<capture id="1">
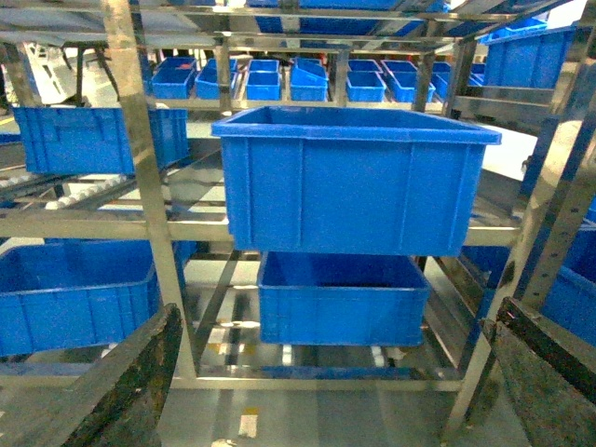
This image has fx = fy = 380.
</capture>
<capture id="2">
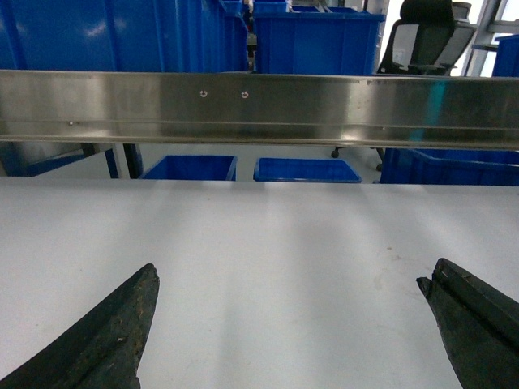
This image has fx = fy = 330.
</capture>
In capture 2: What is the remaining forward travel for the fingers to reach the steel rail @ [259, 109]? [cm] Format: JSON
{"answer_cm": 39.1}

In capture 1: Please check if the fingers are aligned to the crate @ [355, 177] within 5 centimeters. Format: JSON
{"answer": false}

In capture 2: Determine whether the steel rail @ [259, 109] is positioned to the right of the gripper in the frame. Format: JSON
{"answer": false}

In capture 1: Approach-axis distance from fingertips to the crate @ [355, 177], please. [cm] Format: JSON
{"answer_cm": 37.0}

